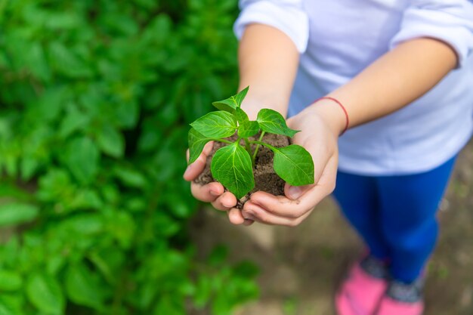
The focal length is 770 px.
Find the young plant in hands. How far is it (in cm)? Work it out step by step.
Pixel: (242, 148)
Edges: (190, 124), (313, 172)
Apparent size = √((313 - 190)² + (172 - 124)²) = 132 px
Real size ≈ 11.9 cm
Depth = focal length × real size / apparent size = 770 × 11.9 / 132 = 69.4 cm
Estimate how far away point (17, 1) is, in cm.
112.0
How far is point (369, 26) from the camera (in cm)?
85.2
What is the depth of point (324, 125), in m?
0.768
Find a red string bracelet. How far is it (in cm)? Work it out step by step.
Pixel: (342, 108)
Edges: (325, 96), (349, 124)
Apparent size = √((349 - 325)² + (124 - 96)²) = 37 px
Real size ≈ 3.9 cm
Depth = focal length × real size / apparent size = 770 × 3.9 / 37 = 81.2 cm
